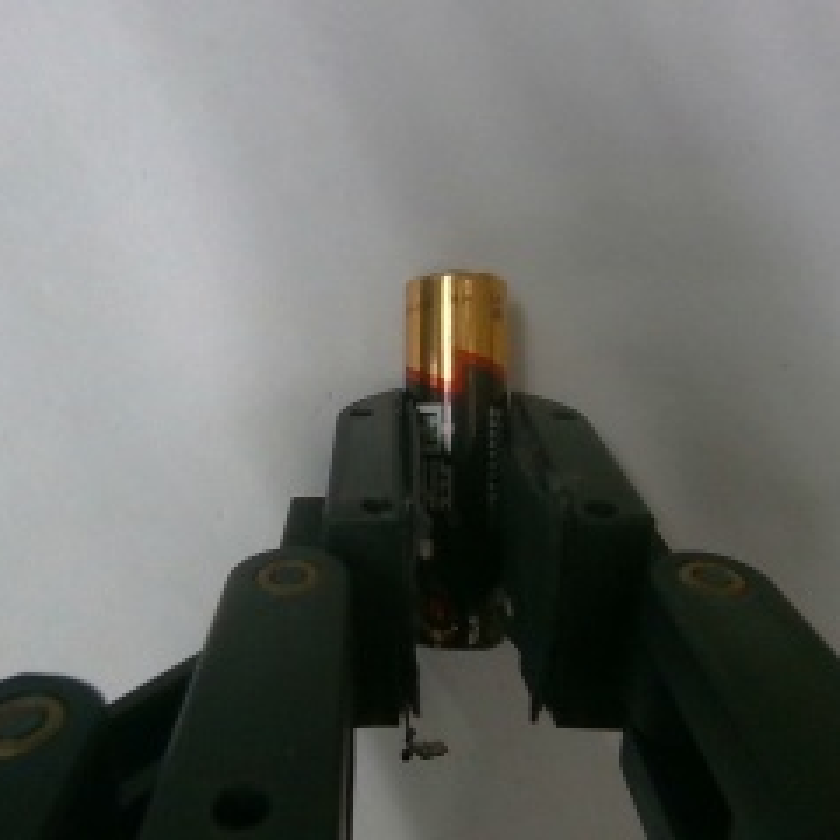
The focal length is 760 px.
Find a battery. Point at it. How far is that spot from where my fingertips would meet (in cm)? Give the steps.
Where the fingertips would meet: at (440, 463), depth ≈ 11.2 cm
Battery: at (456, 299), depth ≈ 8.6 cm
Ahead = object depth - fingertip depth = 8.6 - 11.2 = -2.6 cm
Right of the fingertips ≈ 0.0 cm
Down from the fingertips ≈ -2.0 cm
Distance = √(ahead² + right² + down²) = √((-2.6)² + 0.0² + (-2.0)²) = 3.3 cm
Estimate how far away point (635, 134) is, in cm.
11.5
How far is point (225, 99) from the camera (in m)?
0.114
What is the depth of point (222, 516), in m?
0.112
